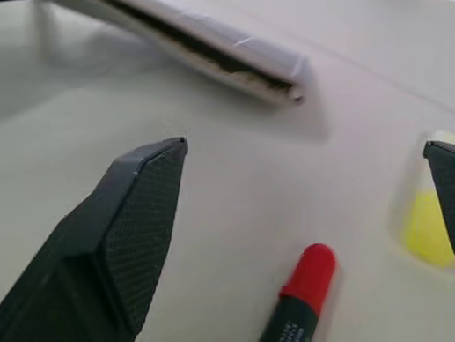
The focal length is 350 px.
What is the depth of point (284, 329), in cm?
12.3
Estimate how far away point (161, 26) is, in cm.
21.9
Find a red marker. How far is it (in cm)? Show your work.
Location: (294, 320)
Edges: (281, 288), (322, 305)
Span in pixels = sqrt((322 - 281)**2 + (305 - 288)**2) = 44 px
Real span ~ 1.6 cm
Depth = focal length * real span / span in pixels = 350 * 1.6 / 44 = 12.7 cm
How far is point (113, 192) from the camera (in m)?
0.065
